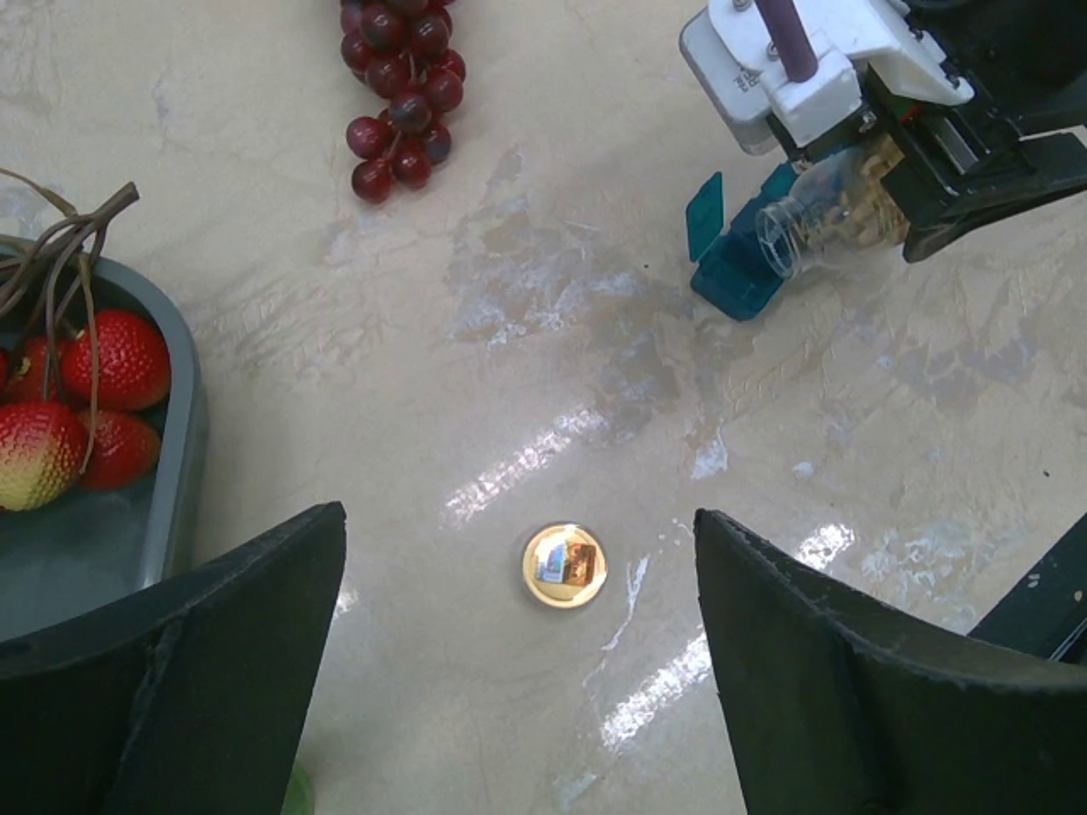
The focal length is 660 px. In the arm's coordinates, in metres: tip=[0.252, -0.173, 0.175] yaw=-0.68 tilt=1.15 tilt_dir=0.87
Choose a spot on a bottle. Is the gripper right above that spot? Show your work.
Bottle: at (836, 216)
Going straight down, the gripper lands at: (516, 574)
Gap right in the picture ≈ 0.137 m
Gap up in the picture ≈ 0.148 m
Picture right, in the arm's axes = (cos(yaw), sin(yaw)) = (cos(-0.68), sin(-0.68)) = (0.778, -0.629)
Picture up, in the arm's axes = (-sin(yaw), cos(yaw)) = (0.629, 0.778)
Move = gap right * picture right + gap up * picture up = 0.137 * (0.778, -0.629) + 0.148 * (0.629, 0.778) = (0.200, 0.029) m
Target = tip + move = (0.252, -0.173) + (0.200, 0.029) = (0.452, -0.144) m
Length of the move = sqrt(0.200^2 + 0.029^2) = 0.202 m
Lined up (within 0.02 m)? 0.202 >= 0.02, so no
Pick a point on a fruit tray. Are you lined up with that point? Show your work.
Fruit tray: at (77, 552)
Going straight down, the gripper lands at: (516, 574)
Gap right in the picture ≈ -0.193 m
Gap up in the picture ≈ 0.007 m
Picture right, in the arm's axes = (cos(yaw), sin(yaw)) = (cos(-0.68), sin(-0.68)) = (0.778, -0.629)
Picture up, in the arm's axes = (-sin(yaw), cos(yaw)) = (0.629, 0.778)
Move = gap right * picture right + gap up * picture up = -0.193 * (0.778, -0.629) + 0.007 * (0.629, 0.778) = (-0.146, 0.127) m
Target = tip + move = (0.252, -0.173) + (-0.146, 0.127) = (0.106, -0.046) m
Length of the move = sqrt((-0.146)^2 + 0.127^2) = 0.194 m
Lined up (within 0.02 m)? 0.194 >= 0.02, so no
